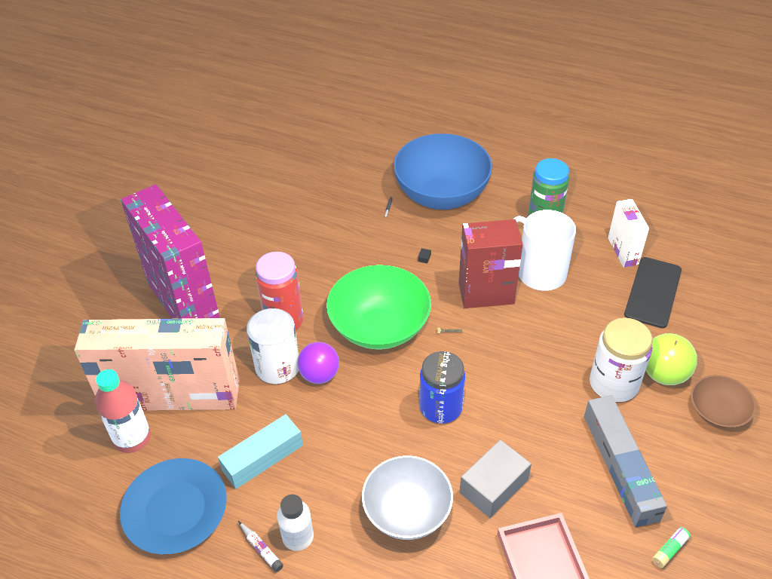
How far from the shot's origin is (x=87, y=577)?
1232 mm

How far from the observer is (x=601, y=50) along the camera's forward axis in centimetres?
204.9

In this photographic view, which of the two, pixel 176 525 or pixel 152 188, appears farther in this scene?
pixel 152 188

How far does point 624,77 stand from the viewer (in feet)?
6.50

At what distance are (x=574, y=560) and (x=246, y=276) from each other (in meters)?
0.75

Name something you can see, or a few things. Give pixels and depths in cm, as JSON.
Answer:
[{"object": "battery", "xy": [671, 547], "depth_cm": 122.6}, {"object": "jar", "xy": [621, 359], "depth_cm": 132.9}]

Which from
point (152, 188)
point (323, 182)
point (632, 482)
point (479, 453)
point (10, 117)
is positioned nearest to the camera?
point (632, 482)

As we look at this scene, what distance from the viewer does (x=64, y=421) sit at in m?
1.40

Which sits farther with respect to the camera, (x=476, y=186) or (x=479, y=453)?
(x=476, y=186)

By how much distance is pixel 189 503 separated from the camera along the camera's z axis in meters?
1.30

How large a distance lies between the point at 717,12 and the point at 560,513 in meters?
1.44

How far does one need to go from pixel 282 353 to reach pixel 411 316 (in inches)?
9.78

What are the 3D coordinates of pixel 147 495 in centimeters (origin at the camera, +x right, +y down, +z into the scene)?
(-35.0, 30.3, 130.6)

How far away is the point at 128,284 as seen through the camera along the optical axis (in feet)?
5.23

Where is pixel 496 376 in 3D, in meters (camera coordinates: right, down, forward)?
(0.179, 0.141, 1.445)

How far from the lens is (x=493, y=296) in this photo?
1.52 m

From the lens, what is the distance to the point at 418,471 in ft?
4.28

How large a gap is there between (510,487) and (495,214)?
0.60 meters
